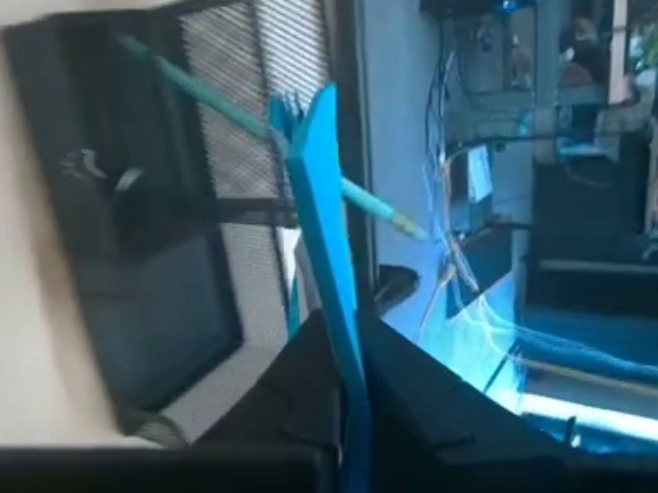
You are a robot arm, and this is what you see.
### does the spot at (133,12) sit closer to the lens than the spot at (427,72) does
yes

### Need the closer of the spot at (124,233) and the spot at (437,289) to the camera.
the spot at (124,233)

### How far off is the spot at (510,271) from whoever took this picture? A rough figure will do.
The depth is 4.3 metres.

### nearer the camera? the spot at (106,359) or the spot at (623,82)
The spot at (106,359) is nearer the lens.

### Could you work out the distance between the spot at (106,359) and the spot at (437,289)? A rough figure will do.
Best guess: 2.9 metres.

